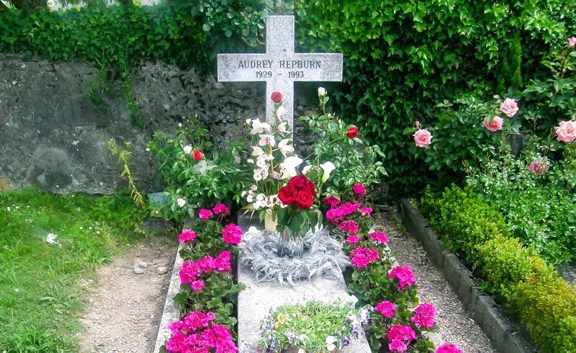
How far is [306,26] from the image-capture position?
14.3 feet

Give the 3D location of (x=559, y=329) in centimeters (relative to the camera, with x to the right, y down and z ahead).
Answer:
(145, 82, 272)

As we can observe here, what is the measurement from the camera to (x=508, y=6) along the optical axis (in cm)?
428

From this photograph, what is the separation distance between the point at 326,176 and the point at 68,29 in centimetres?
262

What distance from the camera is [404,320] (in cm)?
287

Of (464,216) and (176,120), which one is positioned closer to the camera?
(464,216)

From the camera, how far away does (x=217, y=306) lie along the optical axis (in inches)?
119

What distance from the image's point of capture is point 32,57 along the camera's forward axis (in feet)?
14.8

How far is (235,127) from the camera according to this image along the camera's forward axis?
4734 millimetres

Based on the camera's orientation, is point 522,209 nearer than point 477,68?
Yes

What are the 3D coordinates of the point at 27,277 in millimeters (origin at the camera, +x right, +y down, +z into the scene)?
(-1836, 712, 3576)

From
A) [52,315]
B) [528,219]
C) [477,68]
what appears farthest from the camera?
[477,68]

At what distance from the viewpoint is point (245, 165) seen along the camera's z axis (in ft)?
13.5

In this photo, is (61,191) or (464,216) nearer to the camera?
(464,216)

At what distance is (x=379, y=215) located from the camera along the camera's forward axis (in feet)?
16.1

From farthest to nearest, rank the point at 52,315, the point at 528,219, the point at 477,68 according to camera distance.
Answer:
the point at 477,68, the point at 528,219, the point at 52,315

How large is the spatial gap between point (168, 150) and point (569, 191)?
3.38 meters

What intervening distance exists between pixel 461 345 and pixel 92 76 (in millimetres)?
3722

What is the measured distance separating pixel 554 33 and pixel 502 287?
93.3 inches

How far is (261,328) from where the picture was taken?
2713 millimetres

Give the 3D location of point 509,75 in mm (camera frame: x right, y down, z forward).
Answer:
(1950, -891, 4477)

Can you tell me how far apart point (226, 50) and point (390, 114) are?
1.58m

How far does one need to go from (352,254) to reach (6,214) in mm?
2972
